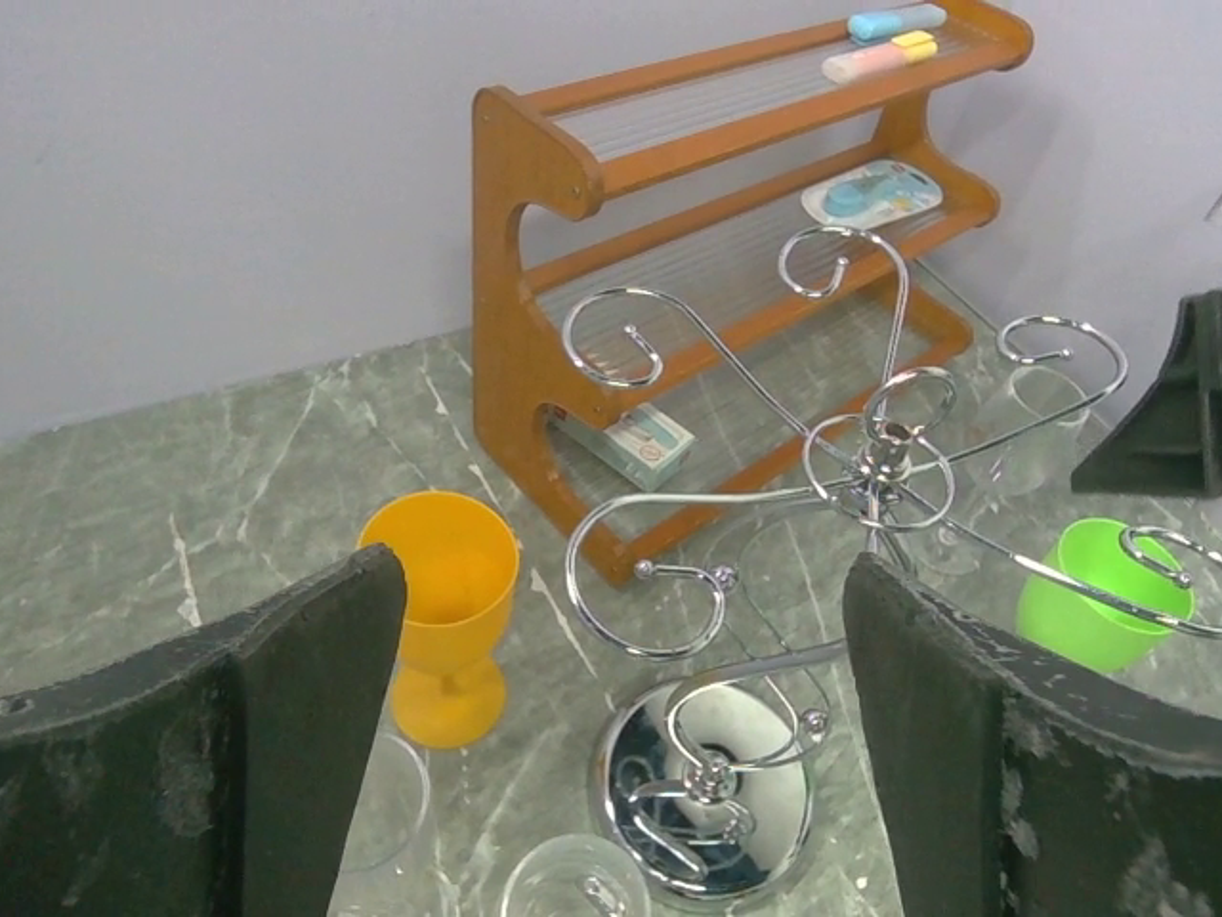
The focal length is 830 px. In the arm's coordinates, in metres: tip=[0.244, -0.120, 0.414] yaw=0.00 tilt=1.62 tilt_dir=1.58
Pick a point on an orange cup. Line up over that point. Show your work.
Orange cup: at (451, 539)
Spot straight below the gripper: below the picture
Error right in the picture ~ -0.070 m
Error up in the picture ~ 0.195 m
Picture right, in the arm's axes = (cos(yaw), sin(yaw)) = (cos(0.00), sin(0.00)) = (1.000, 0.000)
Picture up, in the arm's axes = (-sin(yaw), cos(yaw)) = (0.000, 1.000)
Move = error right * picture right + error up * picture up = -0.070 * (1.000, 0.000) + 0.195 * (0.000, 1.000) = (-0.070, 0.195) m
New position = tip + move = (0.244, -0.120) + (-0.070, 0.195) = (0.174, 0.075) m
Length of the move = sqrt((-0.070)**2 + 0.195**2) = 0.207 m
Lined up already (within 0.02 m)? 0.207 >= 0.02, so no
